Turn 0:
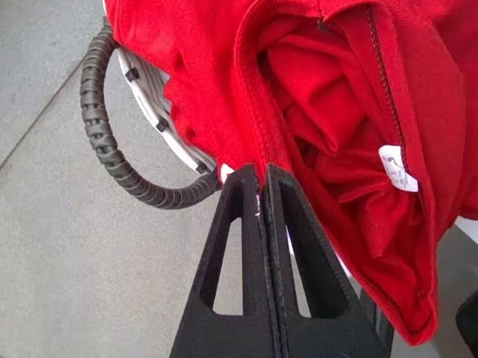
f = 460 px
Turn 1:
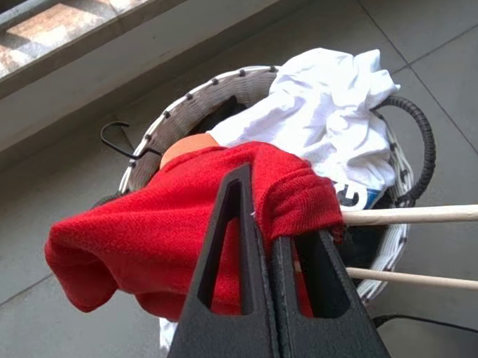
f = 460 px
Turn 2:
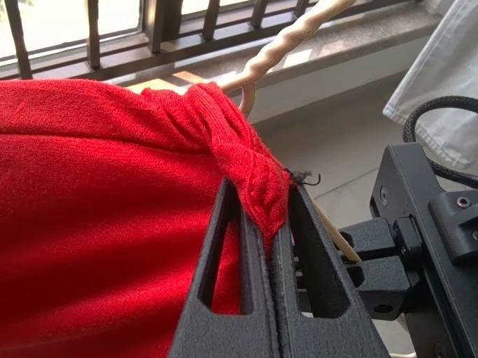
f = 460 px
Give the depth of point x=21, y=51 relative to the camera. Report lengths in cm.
74.4 cm

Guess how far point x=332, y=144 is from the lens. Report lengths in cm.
133.3 cm

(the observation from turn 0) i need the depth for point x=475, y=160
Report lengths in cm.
26.5 cm

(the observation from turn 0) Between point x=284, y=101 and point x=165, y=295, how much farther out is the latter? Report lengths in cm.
49.6 cm

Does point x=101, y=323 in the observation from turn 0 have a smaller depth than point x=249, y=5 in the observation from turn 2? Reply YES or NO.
YES

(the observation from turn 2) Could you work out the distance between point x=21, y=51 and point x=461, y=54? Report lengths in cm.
71.6 cm

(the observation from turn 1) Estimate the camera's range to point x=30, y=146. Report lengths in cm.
90.3 cm

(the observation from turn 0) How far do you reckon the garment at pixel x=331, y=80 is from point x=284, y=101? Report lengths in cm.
2.3 cm

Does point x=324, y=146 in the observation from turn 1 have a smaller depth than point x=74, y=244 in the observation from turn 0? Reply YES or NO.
YES

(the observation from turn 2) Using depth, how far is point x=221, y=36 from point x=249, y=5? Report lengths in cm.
12.4 cm

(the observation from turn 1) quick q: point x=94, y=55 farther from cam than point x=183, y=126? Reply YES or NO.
YES

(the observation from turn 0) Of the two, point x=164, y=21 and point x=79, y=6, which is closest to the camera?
Point x=164, y=21

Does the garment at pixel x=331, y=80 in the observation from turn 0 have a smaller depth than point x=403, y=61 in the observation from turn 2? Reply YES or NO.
YES

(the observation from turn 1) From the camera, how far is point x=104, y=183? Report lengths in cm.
92.3 cm

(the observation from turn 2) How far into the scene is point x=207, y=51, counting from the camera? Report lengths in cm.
98.5 cm

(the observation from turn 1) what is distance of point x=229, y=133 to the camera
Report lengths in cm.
59.0 cm

